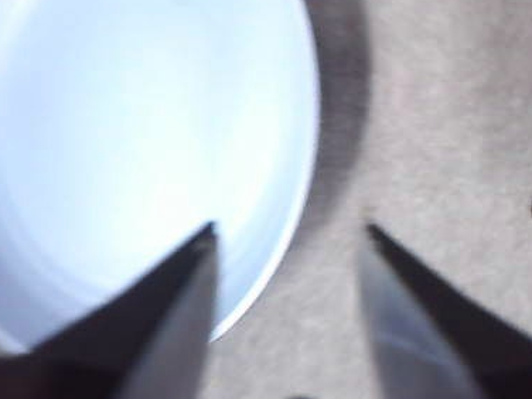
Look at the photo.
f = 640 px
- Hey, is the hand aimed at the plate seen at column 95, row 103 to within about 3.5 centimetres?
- no
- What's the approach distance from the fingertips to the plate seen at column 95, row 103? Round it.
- 15 centimetres
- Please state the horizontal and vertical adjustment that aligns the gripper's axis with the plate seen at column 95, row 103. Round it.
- left by 8 centimetres and down by 2 centimetres
